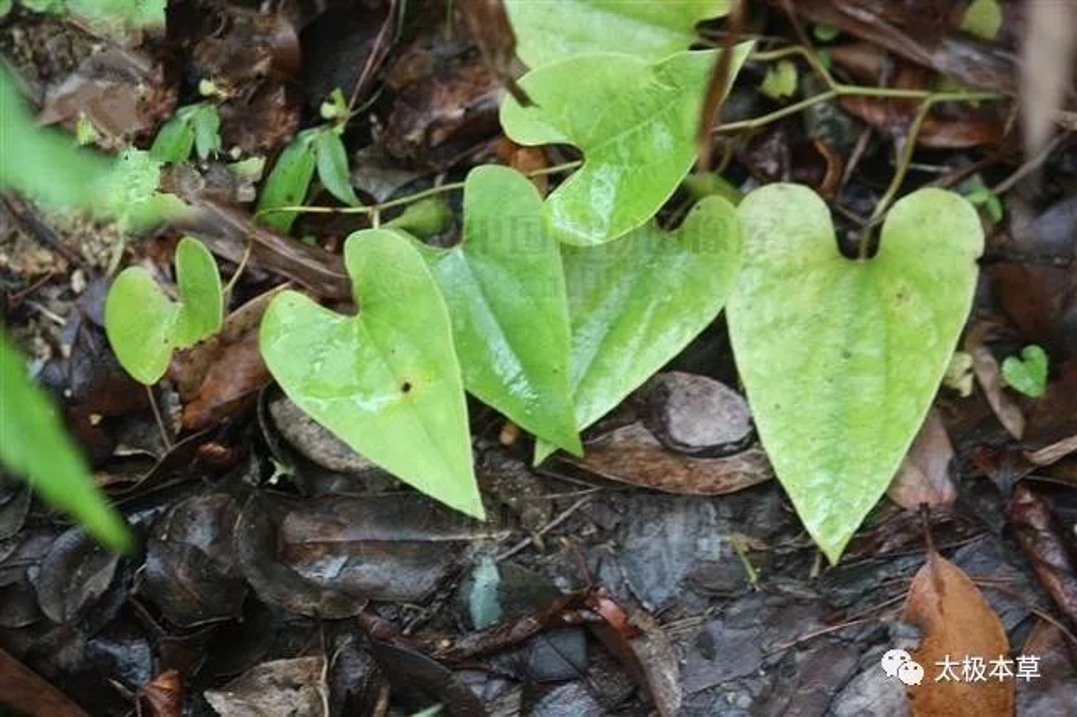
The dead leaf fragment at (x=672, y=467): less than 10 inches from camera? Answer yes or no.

No.

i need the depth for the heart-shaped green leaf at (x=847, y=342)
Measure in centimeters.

Close to 44.2 centimeters.

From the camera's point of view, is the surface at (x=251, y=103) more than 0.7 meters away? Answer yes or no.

No.

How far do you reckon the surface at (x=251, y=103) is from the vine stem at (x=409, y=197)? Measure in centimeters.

Around 5.5 centimeters, point to point.

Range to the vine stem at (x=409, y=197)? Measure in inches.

18.9 inches from the camera.

